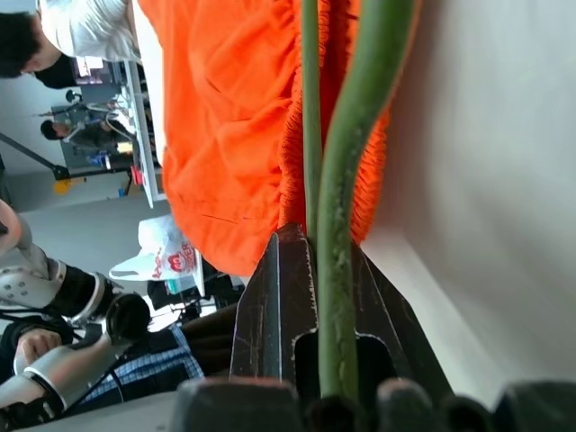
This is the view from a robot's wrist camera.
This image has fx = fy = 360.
sensor-to-spot at pixel (186, 361) distance = 32.4 in
depth reading for the spot at pixel (102, 360) = 15.4 in
the spot at pixel (338, 212) camera depth = 2.6 in
depth at the spot at pixel (490, 36) = 3.6 in
